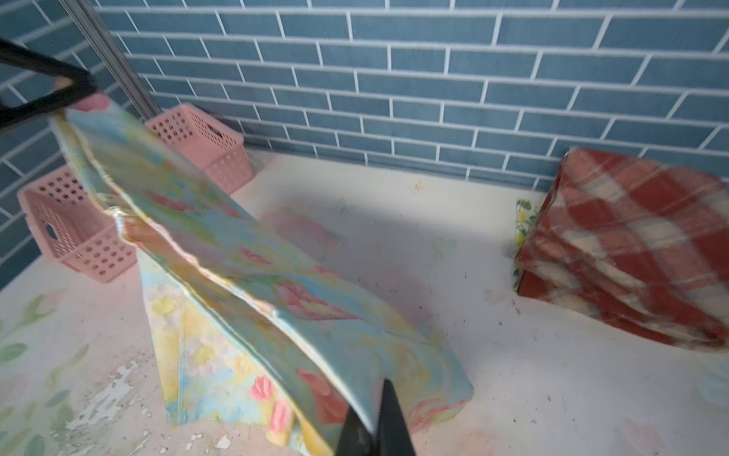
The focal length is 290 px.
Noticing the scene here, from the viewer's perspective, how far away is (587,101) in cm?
42.6

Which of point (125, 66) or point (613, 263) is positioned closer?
point (613, 263)

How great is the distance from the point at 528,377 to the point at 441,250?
0.197 meters

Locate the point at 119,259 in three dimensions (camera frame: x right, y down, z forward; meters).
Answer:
(-0.411, 0.051, 0.503)

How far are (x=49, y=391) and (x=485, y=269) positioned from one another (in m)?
0.635

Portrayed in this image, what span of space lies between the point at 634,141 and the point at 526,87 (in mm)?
187

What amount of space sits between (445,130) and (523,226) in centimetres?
20.7

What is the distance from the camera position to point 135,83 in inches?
27.56

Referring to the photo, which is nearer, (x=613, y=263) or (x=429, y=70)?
(x=613, y=263)

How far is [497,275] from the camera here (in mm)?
441

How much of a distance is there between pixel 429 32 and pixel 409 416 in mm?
467

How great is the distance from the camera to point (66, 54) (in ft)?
1.952

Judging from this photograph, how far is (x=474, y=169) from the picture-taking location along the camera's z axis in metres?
0.575

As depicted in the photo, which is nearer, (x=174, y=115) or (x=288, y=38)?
(x=288, y=38)

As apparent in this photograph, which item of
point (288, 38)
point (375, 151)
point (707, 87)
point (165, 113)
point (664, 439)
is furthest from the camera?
point (165, 113)

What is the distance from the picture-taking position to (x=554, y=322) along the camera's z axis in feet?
1.288

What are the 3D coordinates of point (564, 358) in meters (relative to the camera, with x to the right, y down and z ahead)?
(0.252, 0.153, 0.364)

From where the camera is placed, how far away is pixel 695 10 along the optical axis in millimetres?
323

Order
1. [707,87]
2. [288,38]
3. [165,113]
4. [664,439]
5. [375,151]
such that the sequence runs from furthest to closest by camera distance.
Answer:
[165,113], [375,151], [288,38], [707,87], [664,439]

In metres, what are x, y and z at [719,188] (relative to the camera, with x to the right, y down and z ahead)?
(0.455, -0.049, 0.366)

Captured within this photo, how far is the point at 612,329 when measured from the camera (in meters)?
0.379

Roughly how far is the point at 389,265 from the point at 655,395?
0.348 m

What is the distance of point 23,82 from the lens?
54.8 centimetres
